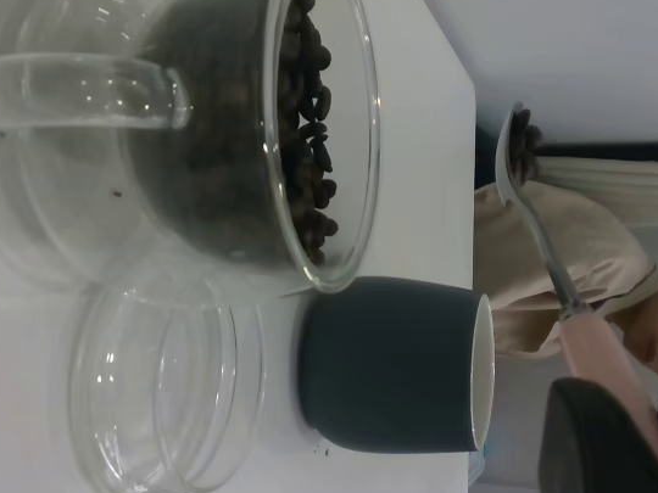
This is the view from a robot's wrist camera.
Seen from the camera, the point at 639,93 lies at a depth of 91.4 centimetres.
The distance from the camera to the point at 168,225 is 19.5 centimetres.
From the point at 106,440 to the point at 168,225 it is 8.3 centimetres.
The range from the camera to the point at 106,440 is 23.7 centimetres.
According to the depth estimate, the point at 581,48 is 76.3 centimetres from the camera.
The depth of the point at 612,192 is 126.6 centimetres.
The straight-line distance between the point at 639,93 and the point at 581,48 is 19.3 centimetres.
